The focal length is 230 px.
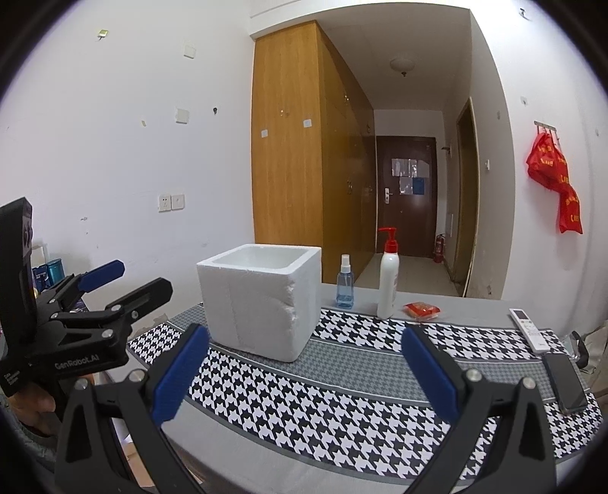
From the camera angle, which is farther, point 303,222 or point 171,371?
point 303,222

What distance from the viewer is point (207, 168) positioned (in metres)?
1.32

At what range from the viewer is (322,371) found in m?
0.34

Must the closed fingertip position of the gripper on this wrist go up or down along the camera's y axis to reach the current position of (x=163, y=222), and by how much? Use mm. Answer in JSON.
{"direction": "up", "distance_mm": 232}

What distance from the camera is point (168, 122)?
0.98 meters

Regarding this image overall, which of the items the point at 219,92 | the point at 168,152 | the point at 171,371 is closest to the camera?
the point at 171,371

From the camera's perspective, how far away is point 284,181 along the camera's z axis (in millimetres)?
1619

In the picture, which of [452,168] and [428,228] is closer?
[452,168]

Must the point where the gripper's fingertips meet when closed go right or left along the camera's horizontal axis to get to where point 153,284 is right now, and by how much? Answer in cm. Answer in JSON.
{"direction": "left", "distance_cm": 10.2}

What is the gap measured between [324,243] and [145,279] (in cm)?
118.6

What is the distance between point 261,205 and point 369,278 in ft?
5.45

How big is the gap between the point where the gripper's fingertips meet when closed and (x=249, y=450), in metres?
0.21

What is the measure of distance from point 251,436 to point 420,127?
421.4 centimetres

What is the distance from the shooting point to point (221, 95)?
1258 mm

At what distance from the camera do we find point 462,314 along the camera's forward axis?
1.500 feet

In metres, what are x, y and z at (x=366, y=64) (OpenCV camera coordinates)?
(0.700, -2.172, 1.854)

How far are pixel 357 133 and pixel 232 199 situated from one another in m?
1.66

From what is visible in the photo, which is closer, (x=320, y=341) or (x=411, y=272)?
(x=320, y=341)

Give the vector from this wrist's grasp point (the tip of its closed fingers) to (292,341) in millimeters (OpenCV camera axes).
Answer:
(-20, 92, 218)

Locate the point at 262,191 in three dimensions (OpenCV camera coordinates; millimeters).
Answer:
(-325, -515, 1723)

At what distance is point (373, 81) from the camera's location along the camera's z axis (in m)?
2.29

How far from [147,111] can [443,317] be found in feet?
4.97

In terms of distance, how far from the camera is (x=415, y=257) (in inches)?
140.11

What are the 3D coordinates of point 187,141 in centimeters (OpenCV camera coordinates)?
(-69.5, -69.5, 112.9)

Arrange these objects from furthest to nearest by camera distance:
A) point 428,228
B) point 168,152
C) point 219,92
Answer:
point 428,228, point 219,92, point 168,152

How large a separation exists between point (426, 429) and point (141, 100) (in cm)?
155.3

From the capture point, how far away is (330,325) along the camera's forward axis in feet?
1.56
